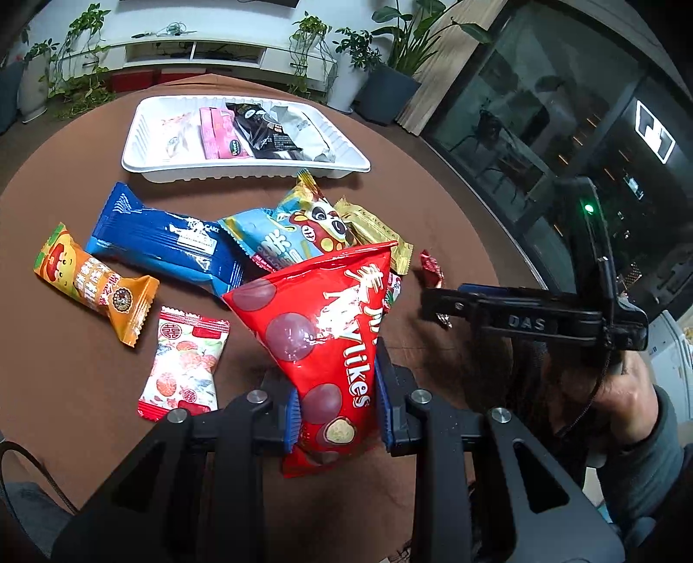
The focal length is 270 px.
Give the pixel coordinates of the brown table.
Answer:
(65, 381)

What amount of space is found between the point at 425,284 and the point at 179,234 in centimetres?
24.0

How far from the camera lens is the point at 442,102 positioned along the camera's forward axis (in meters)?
2.30

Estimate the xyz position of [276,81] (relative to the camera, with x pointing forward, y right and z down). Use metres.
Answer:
(1.651, -0.477, -1.551)

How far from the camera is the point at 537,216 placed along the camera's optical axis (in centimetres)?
200.1

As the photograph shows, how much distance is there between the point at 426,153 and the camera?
228.3cm

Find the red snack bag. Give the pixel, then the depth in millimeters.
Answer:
[327, 347], 93 millimeters

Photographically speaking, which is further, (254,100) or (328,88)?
(328,88)

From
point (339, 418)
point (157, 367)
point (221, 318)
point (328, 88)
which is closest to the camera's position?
point (339, 418)

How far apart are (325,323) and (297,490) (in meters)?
0.12

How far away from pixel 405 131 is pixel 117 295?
2.89 metres

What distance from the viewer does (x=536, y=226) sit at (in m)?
2.02

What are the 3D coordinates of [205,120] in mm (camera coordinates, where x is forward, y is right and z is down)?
(268, -168, -202)

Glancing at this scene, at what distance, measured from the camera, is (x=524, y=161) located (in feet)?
6.48

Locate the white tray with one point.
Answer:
(139, 143)

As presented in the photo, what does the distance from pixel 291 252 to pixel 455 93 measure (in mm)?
3094

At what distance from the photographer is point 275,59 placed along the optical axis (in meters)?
1.41

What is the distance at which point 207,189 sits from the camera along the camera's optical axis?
9.21 inches

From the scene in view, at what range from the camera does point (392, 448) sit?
0.210 ft

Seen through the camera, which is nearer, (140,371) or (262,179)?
(140,371)
